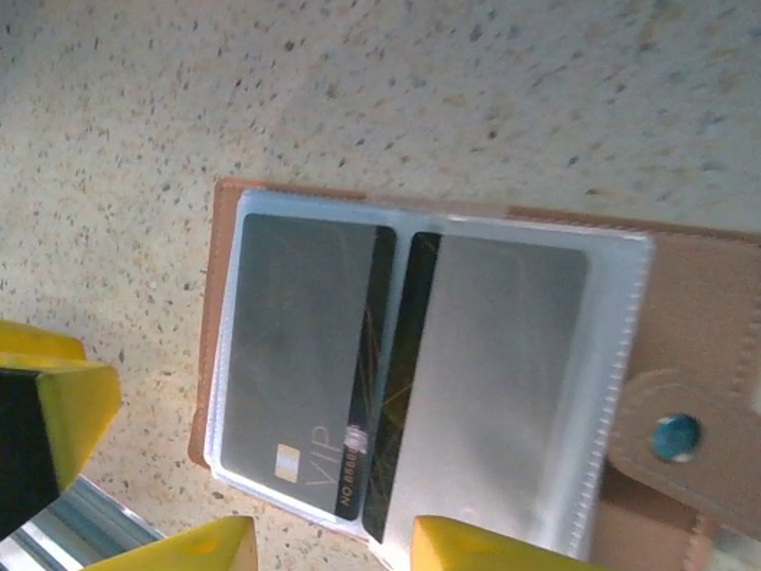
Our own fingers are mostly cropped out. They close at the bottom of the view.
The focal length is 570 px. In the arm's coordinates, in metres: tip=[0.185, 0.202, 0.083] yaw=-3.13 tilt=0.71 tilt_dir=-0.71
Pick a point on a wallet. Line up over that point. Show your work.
Wallet: at (715, 286)
Where the gripper would land: (455, 470)
Offset right in the image ≈ 0.054 m
Offset up in the image ≈ 0.043 m
Image right, in the arm's axes = (cos(yaw), sin(yaw)) = (cos(-3.13), sin(-3.13)) = (-1.000, -0.012)
Image up, in the arm's axes = (-sin(yaw), cos(yaw)) = (0.012, -1.000)
Move = offset right × image right + offset up × image up = 0.054 × (-1.000, -0.012) + 0.043 × (0.012, -1.000) = (-0.053, -0.044) m
New position = tip + move = (0.185, 0.202) + (-0.053, -0.044) = (0.132, 0.158) m
Length of the move = √((-0.053)² + (-0.044)²) = 0.069 m
Already lined up (within 0.02 m)? 0.069 ≥ 0.02, so no
